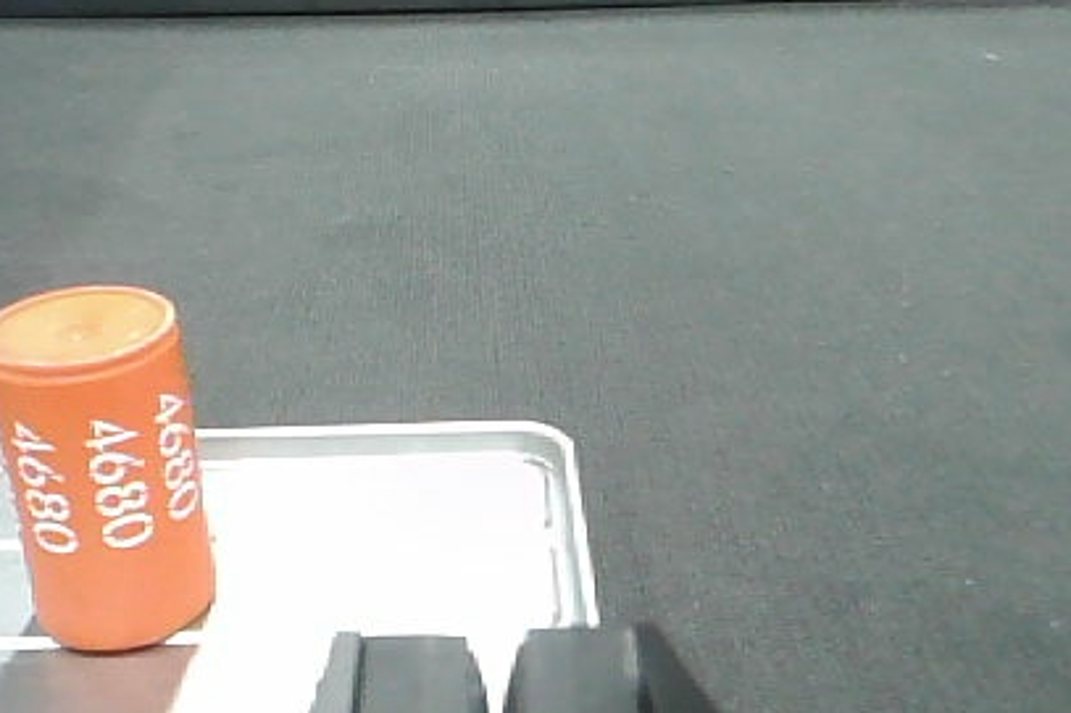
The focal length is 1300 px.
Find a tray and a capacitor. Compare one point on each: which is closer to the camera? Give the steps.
Tray: pixel (403, 561), depth ≈ 35.9 cm
Capacitor: pixel (98, 467), depth ≈ 30.1 cm
Depths: 30.1 < 35.9
Answer: capacitor
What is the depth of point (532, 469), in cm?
40.3
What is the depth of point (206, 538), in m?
0.335
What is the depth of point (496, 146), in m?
0.695
